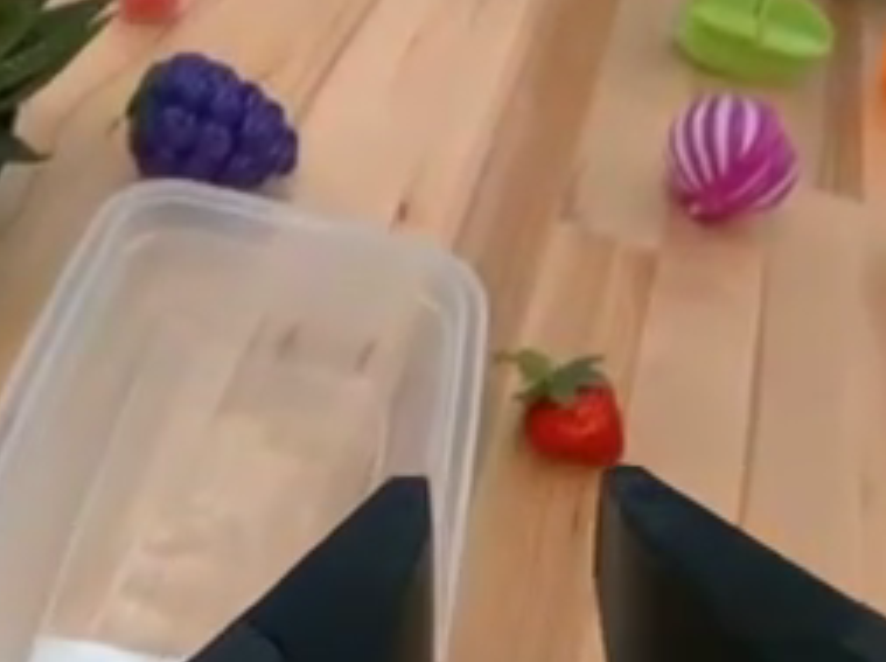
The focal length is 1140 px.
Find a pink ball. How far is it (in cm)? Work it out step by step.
Position in the image: (730, 155)
Endpoints: (670, 159), (796, 159)
Span in pixels = 796 − 670 = 126 px
True span ≈ 5.0 cm
Distance from the camera = focal length × true span / span in pixels = 1140 × 5.0 / 126 = 45.2 cm
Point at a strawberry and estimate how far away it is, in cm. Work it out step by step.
Position in the image: (576, 429)
Endpoints: (554, 361), (586, 465)
Span in pixels = √((586 − 554)² + (465 − 361)²) = 109 px
True span ≈ 3.5 cm
Distance from the camera = focal length × true span / span in pixels = 1140 × 3.5 / 109 = 36.6 cm
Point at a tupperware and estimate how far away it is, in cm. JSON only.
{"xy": [246, 369], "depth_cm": 37.8}
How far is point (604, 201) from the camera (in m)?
0.477
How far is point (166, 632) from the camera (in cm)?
31.3
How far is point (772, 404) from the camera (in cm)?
42.0
